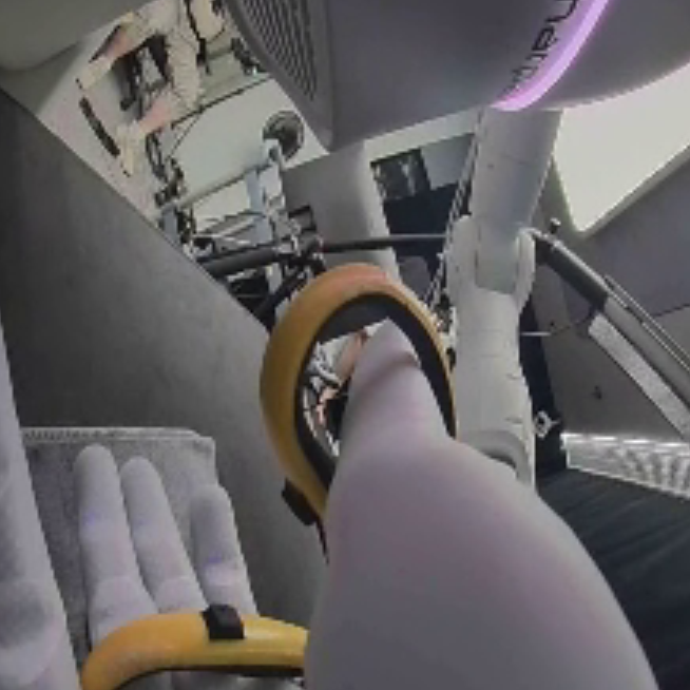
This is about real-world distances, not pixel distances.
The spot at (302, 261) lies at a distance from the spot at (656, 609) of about 55.2 inches.
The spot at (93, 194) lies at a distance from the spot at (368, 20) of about 7.8 inches.
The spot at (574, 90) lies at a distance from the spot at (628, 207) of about 80.2 inches.
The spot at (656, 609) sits 42.2 inches from the camera.
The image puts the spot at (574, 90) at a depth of 9.6 inches.
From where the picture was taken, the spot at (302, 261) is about 37.8 inches away.
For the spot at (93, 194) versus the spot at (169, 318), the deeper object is the spot at (169, 318).
